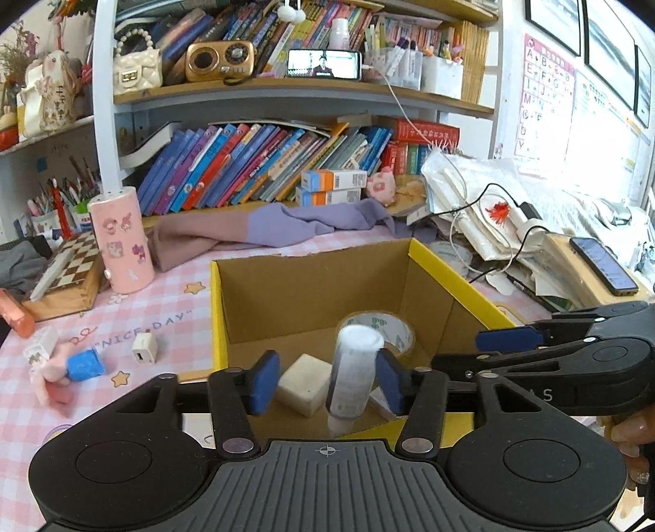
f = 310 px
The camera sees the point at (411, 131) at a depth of 698 millimeters.
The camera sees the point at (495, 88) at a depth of 617 millimeters.
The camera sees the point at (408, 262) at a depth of 360 millimeters.
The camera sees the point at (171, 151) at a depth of 542 millimeters.
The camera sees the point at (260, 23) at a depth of 452 millimeters.
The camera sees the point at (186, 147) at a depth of 550 millimeters.
